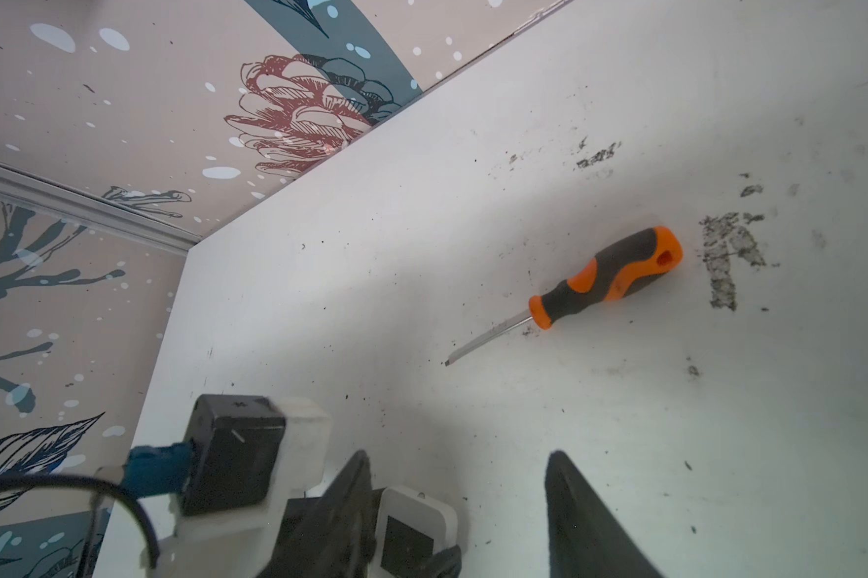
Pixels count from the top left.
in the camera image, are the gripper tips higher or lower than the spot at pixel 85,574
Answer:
higher
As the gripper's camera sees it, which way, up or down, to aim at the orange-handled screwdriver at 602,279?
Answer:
up
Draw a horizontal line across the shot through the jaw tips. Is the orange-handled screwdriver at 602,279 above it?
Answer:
yes
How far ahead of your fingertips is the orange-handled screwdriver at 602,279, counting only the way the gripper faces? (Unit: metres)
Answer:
0.088
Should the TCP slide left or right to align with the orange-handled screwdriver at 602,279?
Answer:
right
